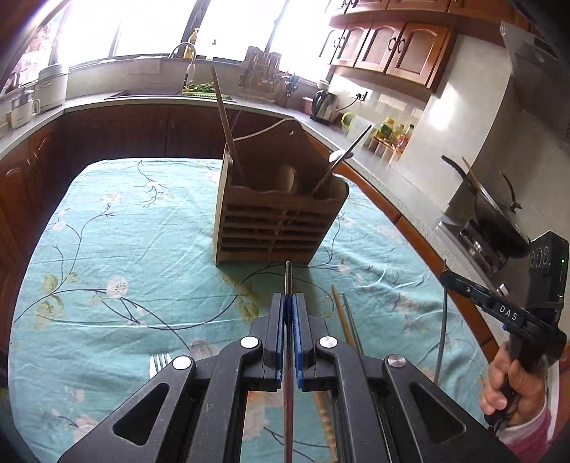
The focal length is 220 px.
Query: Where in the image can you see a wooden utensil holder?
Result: (274, 228)
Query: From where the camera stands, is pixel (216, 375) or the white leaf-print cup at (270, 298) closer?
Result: Not in the image.
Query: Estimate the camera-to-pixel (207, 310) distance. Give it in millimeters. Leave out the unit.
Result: 260
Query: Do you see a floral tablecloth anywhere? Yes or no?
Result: Yes.
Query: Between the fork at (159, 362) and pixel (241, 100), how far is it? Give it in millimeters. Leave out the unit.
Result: 1534
